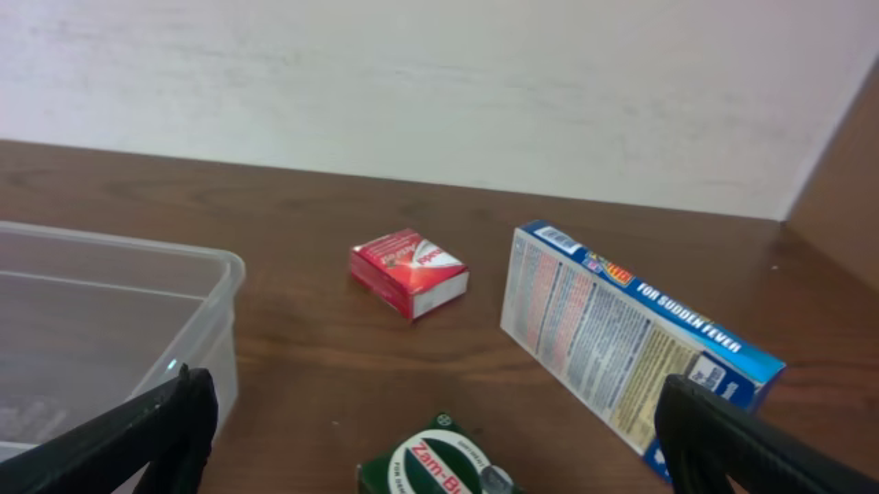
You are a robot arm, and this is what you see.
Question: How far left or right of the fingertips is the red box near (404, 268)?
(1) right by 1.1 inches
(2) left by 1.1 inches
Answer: (2) left by 1.1 inches

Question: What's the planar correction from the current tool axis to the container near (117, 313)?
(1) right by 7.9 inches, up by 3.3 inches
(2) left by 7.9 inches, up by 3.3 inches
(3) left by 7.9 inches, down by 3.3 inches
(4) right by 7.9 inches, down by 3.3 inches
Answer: (3) left by 7.9 inches, down by 3.3 inches

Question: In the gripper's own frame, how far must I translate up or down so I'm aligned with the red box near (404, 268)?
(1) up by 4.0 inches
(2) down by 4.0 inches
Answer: (2) down by 4.0 inches

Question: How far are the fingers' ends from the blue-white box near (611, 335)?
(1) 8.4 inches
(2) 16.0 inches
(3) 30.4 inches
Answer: (1) 8.4 inches

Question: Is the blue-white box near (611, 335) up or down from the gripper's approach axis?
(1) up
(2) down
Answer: (2) down

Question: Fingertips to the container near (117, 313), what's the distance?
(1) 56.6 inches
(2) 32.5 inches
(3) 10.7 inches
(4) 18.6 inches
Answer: (3) 10.7 inches

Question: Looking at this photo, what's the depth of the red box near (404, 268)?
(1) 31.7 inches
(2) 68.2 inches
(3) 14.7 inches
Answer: (3) 14.7 inches

